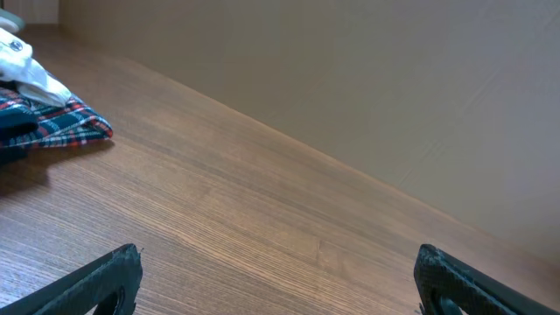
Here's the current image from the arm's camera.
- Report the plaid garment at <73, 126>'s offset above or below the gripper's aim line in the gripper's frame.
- 3.5 centimetres down
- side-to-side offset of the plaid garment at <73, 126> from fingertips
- 23.4 centimetres left
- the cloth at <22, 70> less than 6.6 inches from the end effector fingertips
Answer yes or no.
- no
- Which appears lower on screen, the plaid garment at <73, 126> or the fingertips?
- the fingertips
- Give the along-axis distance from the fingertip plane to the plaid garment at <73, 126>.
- 22.9 centimetres
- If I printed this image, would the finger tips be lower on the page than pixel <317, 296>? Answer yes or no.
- no
